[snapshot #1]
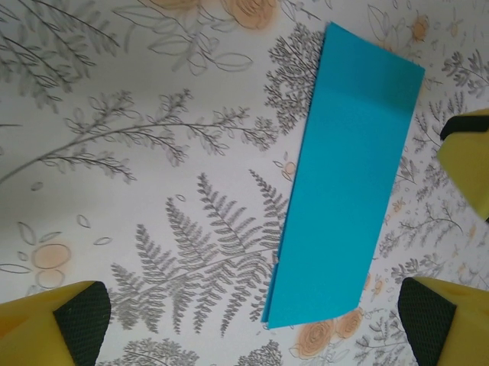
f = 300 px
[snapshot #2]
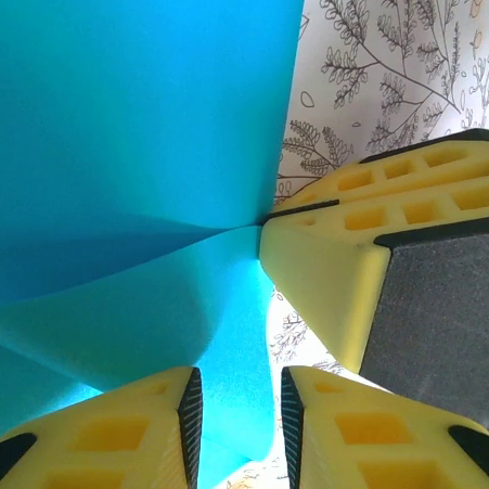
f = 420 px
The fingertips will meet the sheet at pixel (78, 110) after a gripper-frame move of 3cm to the left, 6cm up and 1cm forward.
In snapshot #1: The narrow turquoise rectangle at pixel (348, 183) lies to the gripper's right.
